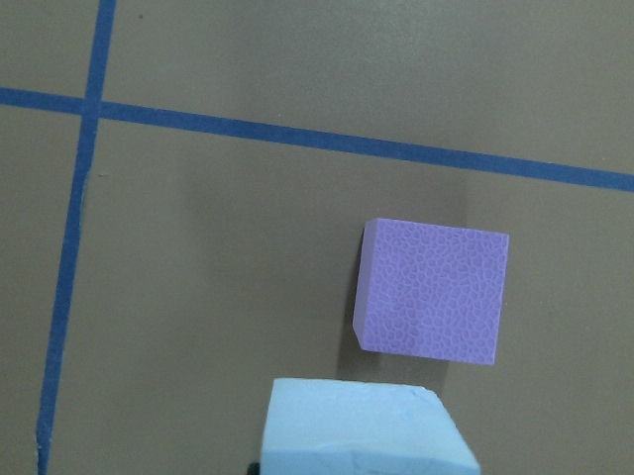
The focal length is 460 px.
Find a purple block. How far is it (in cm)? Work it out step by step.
Position in the image: (430, 286)
Edges: (422, 356), (437, 226)
Size in pixels = sqrt((437 - 422)^2 + (356 - 226)^2) = 131 px
Real size: about 5.9 cm
Depth = focal length * real size / size in pixels = 460 * 5.9 / 131 = 20.7 cm
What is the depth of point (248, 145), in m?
0.27
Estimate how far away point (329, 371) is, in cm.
26.7
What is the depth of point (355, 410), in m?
0.14
